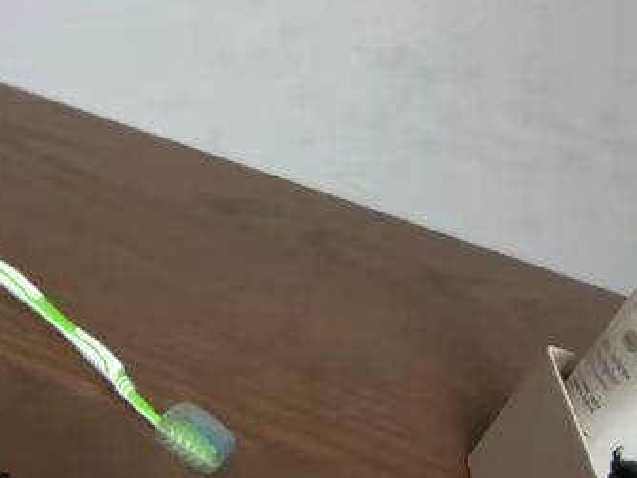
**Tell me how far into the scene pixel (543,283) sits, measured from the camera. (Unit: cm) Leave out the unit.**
61.7

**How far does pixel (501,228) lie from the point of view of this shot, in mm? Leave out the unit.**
636

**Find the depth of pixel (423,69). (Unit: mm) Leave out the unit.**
563

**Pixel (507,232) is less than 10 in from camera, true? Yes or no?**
no

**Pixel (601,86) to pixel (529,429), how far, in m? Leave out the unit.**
0.381

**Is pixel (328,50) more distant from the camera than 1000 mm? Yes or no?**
no

